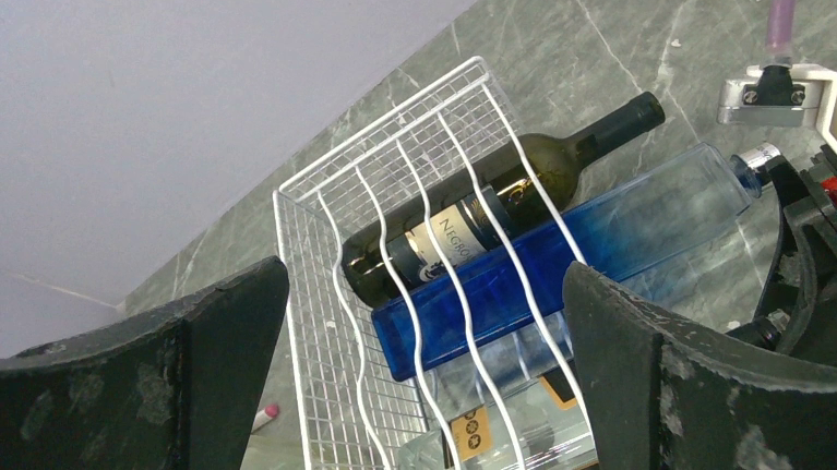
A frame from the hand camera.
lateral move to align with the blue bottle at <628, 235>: right by 0.130 m
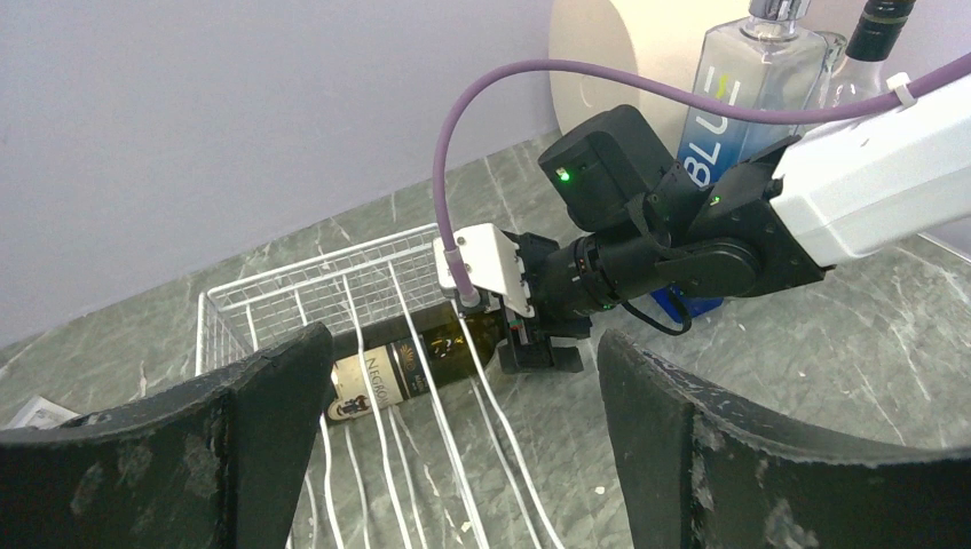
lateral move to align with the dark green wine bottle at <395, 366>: left by 0.070 m
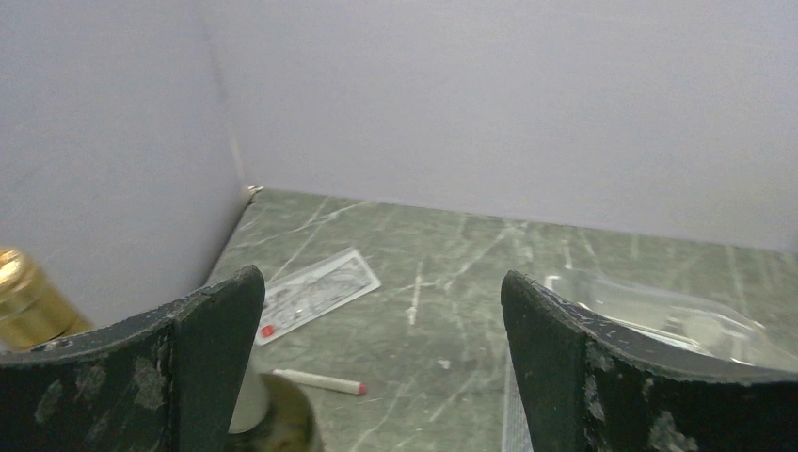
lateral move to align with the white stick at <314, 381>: left by 0.088 m
